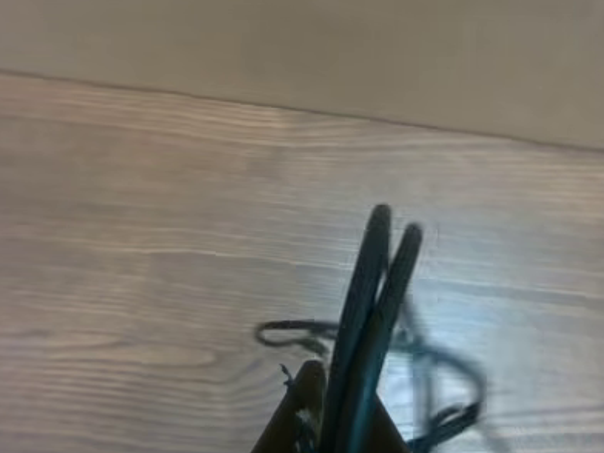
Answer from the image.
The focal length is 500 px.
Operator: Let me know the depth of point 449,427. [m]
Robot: 0.434 metres
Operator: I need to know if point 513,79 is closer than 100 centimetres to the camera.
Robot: yep
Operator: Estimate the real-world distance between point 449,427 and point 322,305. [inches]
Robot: 6.1 inches
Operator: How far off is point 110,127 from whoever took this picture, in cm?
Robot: 53.1 centimetres
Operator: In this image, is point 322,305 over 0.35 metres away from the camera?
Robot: yep
